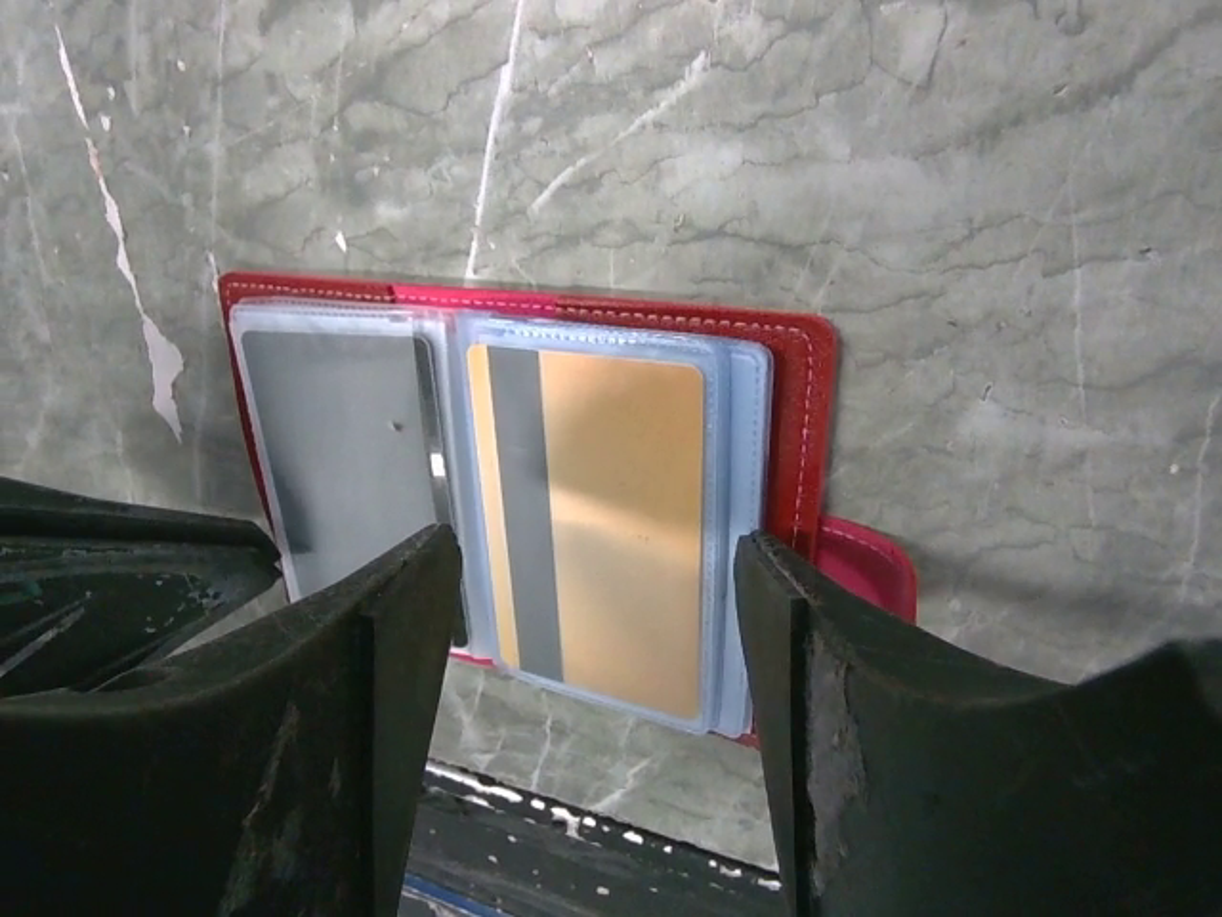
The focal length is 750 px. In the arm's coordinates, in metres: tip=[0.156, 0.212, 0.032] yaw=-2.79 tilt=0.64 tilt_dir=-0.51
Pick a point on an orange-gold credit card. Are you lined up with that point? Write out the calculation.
Orange-gold credit card: pixel (587, 438)
Going straight down, the gripper lands at: (636, 511)
Gap right in the picture ≈ -0.012 m
Gap up in the picture ≈ 0.015 m
Picture right, in the arm's axes = (cos(yaw), sin(yaw)) = (cos(-2.79), sin(-2.79)) = (-0.939, -0.344)
Picture up, in the arm's axes = (-sin(yaw), cos(yaw)) = (0.344, -0.939)
Move = gap right * picture right + gap up * picture up = -0.012 * (-0.939, -0.344) + 0.015 * (0.344, -0.939) = (0.016, -0.010) m
Target = tip + move = (0.156, 0.212) + (0.016, -0.010) = (0.172, 0.202) m
Length of the move = sqrt(0.016^2 + (-0.010)^2) = 0.019 m
Lined up (within 0.02 m)? 0.019 < 0.02, so yes
